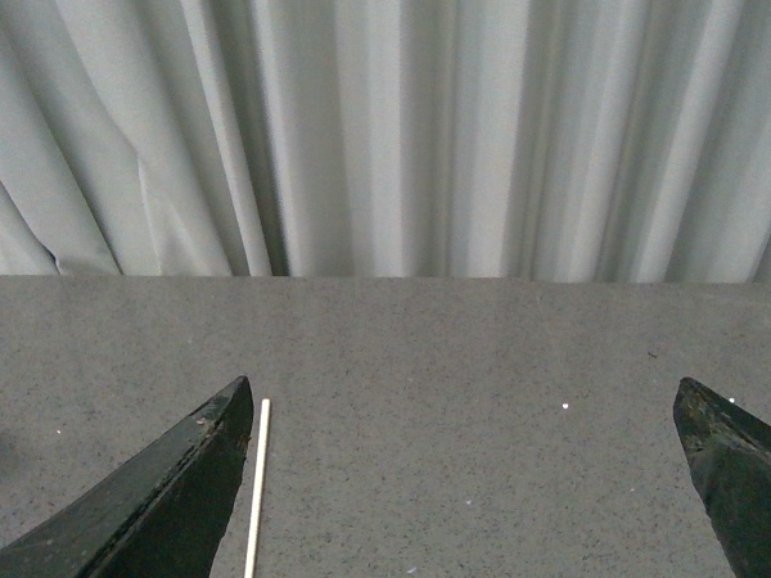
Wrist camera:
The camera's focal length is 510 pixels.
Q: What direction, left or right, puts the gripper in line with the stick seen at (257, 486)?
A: left
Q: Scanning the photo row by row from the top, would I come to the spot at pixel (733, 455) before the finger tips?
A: no
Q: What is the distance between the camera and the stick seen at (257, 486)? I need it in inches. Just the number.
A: 16.3
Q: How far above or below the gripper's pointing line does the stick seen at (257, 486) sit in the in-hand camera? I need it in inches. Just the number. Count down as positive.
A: 11.2
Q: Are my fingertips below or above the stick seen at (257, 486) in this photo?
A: above
